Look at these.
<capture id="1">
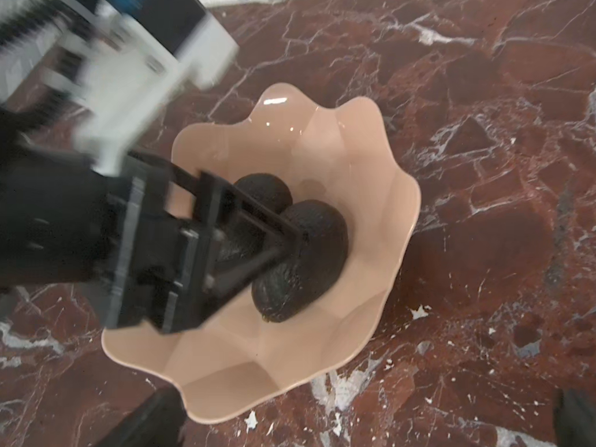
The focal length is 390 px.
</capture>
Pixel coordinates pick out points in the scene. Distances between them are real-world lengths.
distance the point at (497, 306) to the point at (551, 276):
1.8 in
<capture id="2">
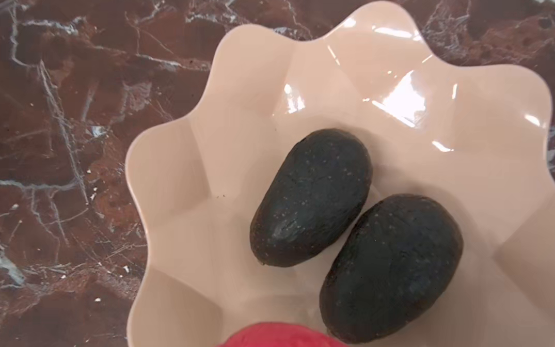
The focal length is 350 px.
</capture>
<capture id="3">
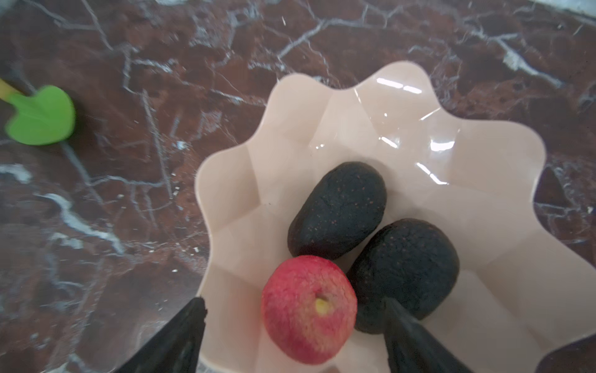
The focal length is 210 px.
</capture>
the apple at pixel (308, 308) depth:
4.5 in
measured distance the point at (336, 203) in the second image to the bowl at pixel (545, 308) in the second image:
4.6 in
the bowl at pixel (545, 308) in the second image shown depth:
6.9 in
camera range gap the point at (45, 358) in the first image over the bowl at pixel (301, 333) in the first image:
4.7 in
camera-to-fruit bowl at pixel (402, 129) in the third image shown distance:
7.3 in
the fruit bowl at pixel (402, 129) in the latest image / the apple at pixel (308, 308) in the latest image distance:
6.3 in
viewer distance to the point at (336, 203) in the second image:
7.6 in
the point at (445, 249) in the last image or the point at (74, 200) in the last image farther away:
the point at (74, 200) in the last image
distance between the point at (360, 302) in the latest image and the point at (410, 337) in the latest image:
3.0 in
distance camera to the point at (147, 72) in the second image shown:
11.9 in
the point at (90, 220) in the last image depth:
8.5 in
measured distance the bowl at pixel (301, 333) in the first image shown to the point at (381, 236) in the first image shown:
3.4 in
